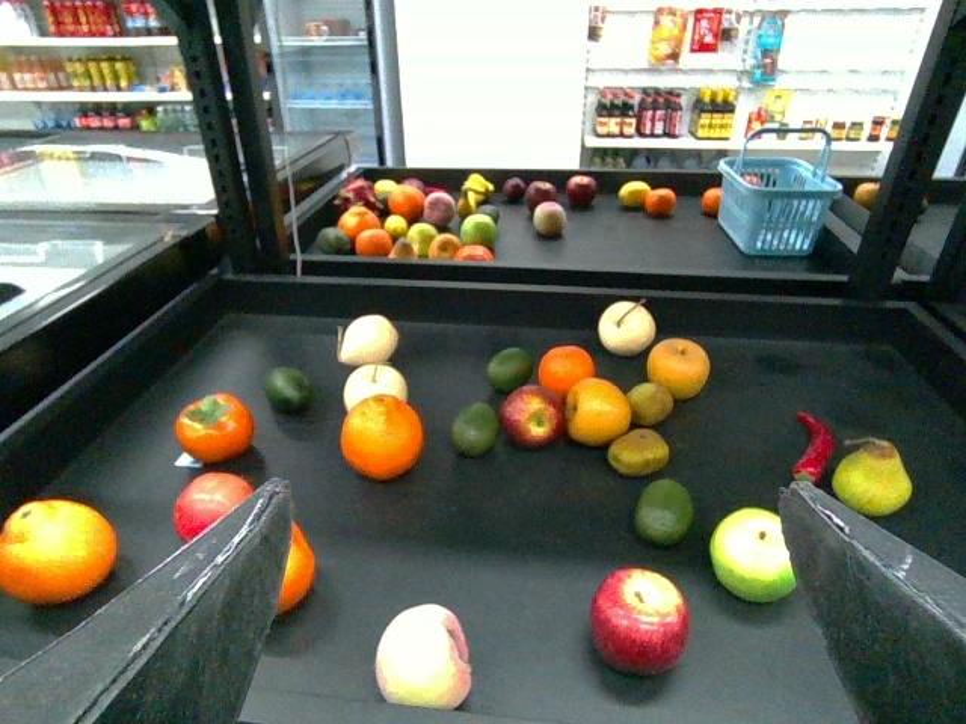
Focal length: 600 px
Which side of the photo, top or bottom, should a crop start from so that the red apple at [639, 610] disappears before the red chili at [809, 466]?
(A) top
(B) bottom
B
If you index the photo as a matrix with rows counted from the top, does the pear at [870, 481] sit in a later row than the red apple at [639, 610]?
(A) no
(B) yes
A
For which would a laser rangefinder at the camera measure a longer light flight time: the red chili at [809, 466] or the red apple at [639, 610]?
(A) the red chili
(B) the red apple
A
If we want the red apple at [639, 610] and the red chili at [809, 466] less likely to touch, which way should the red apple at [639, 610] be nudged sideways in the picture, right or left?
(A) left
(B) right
A
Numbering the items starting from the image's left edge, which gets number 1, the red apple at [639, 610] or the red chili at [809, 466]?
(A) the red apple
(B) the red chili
A
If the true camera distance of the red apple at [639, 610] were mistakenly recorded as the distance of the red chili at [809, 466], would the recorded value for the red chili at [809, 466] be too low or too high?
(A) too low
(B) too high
A
